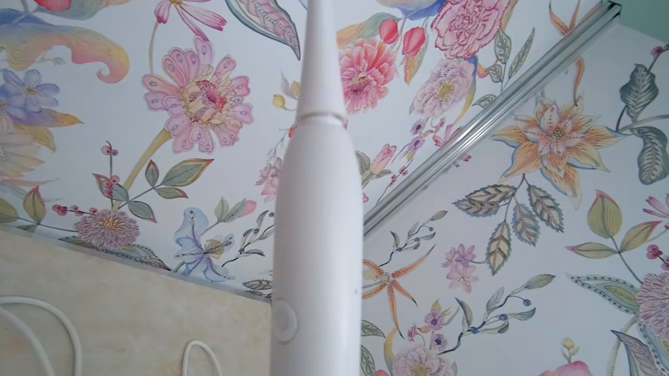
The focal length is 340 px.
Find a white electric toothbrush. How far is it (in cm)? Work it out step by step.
Pixel: (317, 261)
Edge pixels: (275, 243), (362, 245)
Apparent size = √((362 - 275)² + (245 - 243)²) = 87 px
Actual size ≈ 2.1 cm
Distance from the camera = focal length · actual size / apparent size = 340 · 2.1 / 87 = 8.2 cm
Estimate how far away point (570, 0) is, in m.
0.65
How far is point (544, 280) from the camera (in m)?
0.62
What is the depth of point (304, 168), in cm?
7.9
